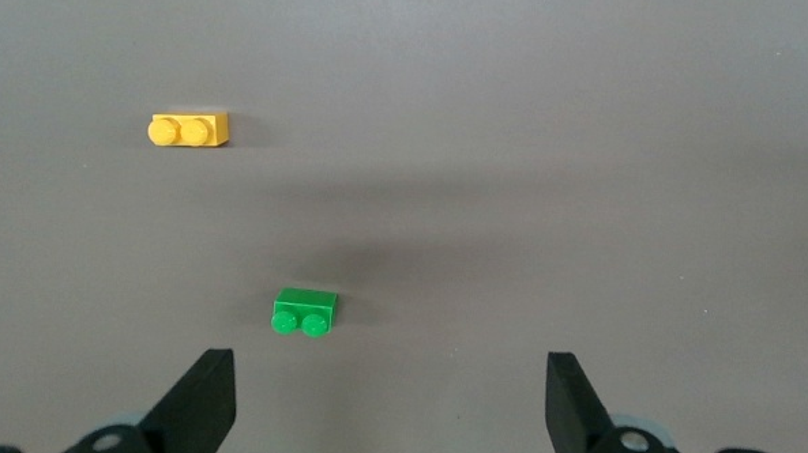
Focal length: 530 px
In this image, the green two-stud brick sits on the gripper's left.
Along the camera's viewing axis, the green two-stud brick is 22.1 inches out.
